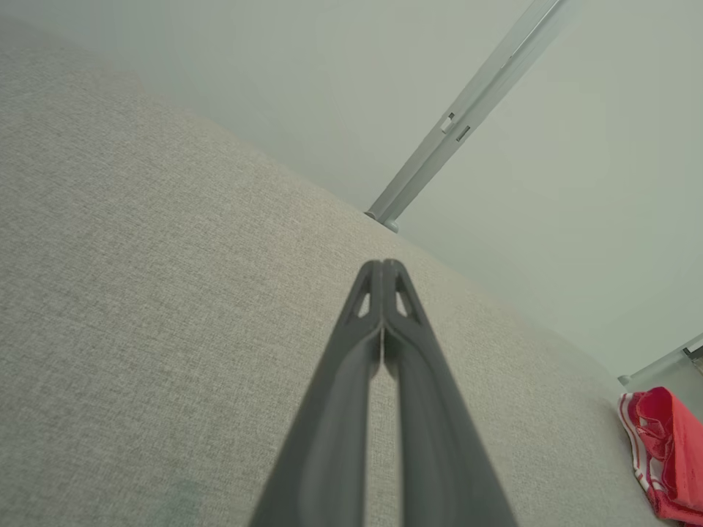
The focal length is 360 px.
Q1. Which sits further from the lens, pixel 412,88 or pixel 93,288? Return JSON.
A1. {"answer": "pixel 412,88"}

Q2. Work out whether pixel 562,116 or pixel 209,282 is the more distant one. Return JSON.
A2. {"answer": "pixel 562,116"}

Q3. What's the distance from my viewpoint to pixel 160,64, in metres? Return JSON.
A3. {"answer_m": 0.630}

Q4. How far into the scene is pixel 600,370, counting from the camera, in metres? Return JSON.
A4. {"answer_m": 0.584}

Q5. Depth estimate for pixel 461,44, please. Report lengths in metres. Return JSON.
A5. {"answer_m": 0.581}

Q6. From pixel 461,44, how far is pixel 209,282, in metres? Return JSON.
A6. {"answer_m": 0.588}

